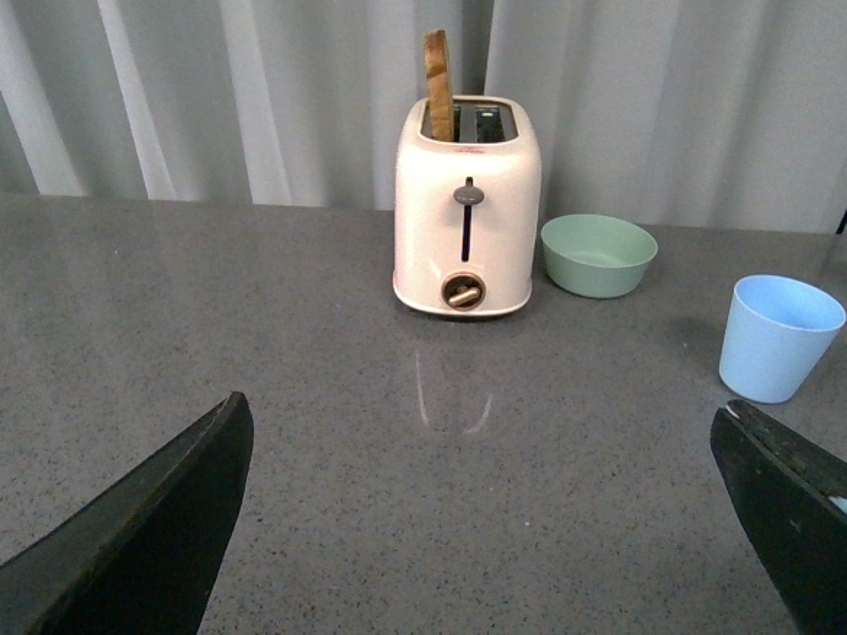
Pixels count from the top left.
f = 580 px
Input: To get the cup to the horizontal middle of the wrist-camera image, which way does it need to be moved sideways?
Output: Left.
Input: Which horizontal direction does the cream toaster take toward the cup in this image, right or left?
Output: Right.
Input: To get to the cream toaster, does the cup need to travel up or down in the frame?
Output: Up.
